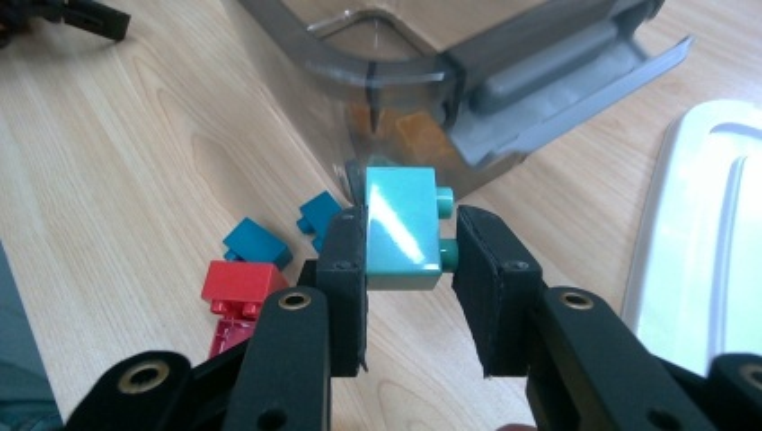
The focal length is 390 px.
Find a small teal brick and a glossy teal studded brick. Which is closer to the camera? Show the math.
Small teal brick: pixel (256, 246), depth: about 20.7 cm
Glossy teal studded brick: pixel (408, 257), depth: about 9.0 cm
Depths: 9.0 < 20.7
Closer to the camera: glossy teal studded brick
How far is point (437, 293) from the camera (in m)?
0.206
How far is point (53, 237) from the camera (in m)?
0.232
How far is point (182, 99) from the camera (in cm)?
28.5
